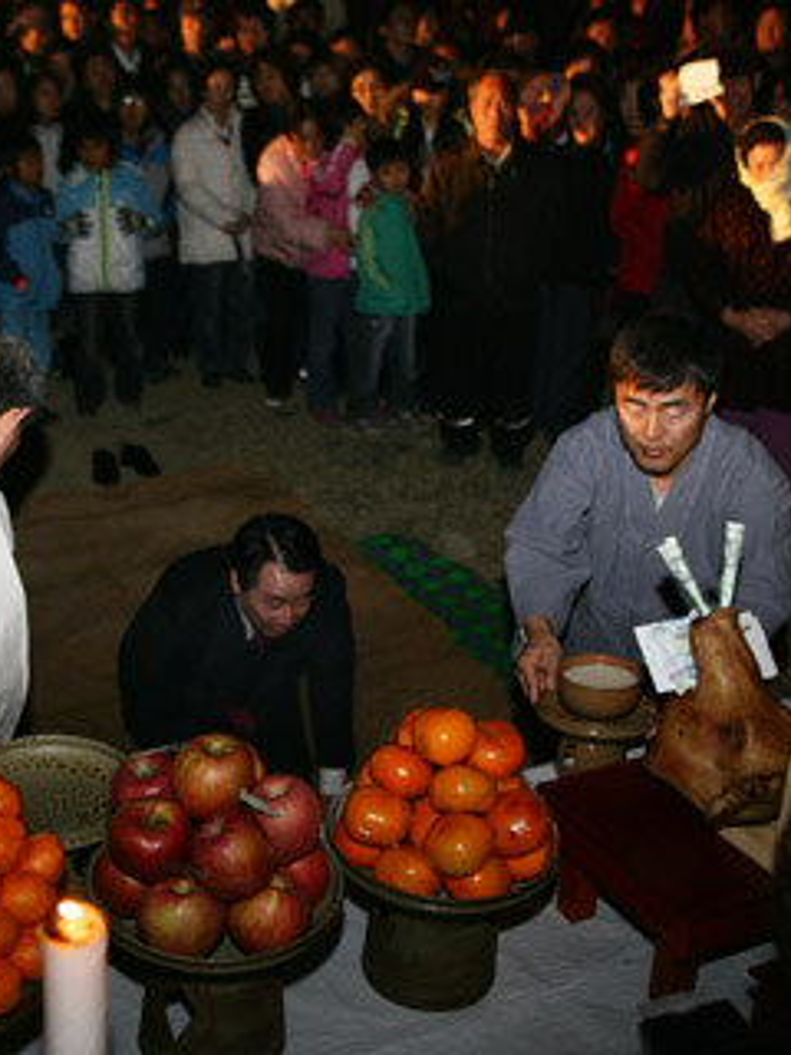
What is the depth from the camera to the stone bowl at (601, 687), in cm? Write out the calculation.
Edge pixels: (556, 690), (644, 690)
True size across the view ≈ 17.6 cm
Size in pixels = 644 - 556 = 88 px
Focal length ≈ 1160 px
Depth = focal length · true size / size in pixels = 1160 · 17.6 / 88 = 232.0 cm
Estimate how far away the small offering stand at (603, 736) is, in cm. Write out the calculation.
Edge pixels: (535, 714), (656, 714)
True size across the view ≈ 24.3 cm
Size in pixels = 656 - 535 = 121 px
Depth = focal length · true size / size in pixels = 1160 · 24.3 / 121 = 233.0 cm
